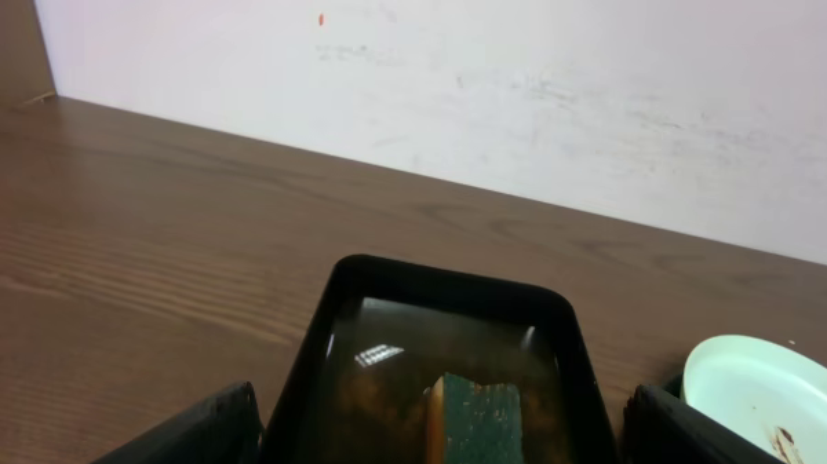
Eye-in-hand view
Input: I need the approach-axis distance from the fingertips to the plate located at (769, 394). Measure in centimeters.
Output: 19.1 cm
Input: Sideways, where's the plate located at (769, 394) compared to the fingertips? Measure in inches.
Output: Right: 10.0 in
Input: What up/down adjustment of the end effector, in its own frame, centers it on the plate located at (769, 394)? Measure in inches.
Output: Down: 7.2 in
